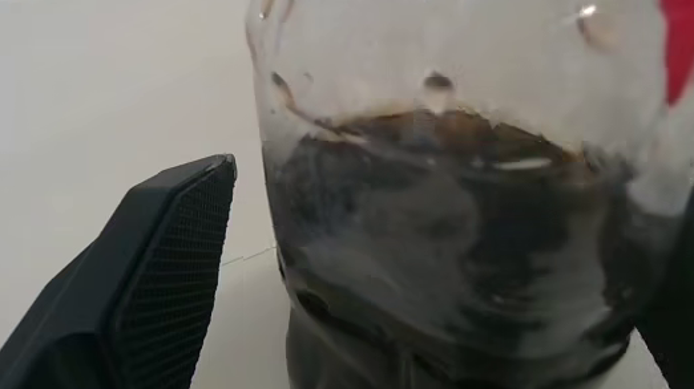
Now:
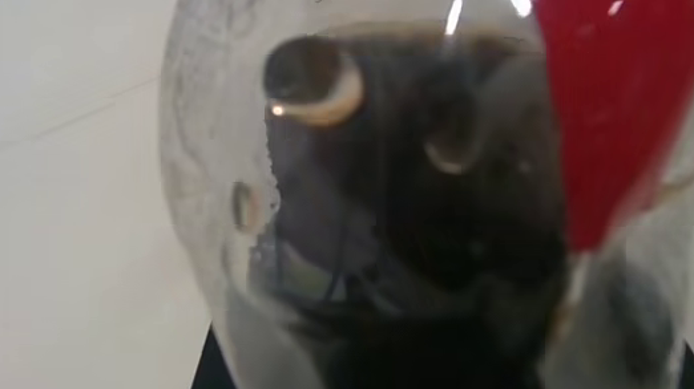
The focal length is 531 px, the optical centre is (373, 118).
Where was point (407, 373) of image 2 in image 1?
on the gripper
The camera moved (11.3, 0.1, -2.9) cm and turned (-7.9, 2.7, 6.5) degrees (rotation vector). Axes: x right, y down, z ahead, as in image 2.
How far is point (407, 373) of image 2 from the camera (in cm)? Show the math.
Same point in image 1: it moves with the camera, so can't triangulate
Depth ≈ 6.2 cm
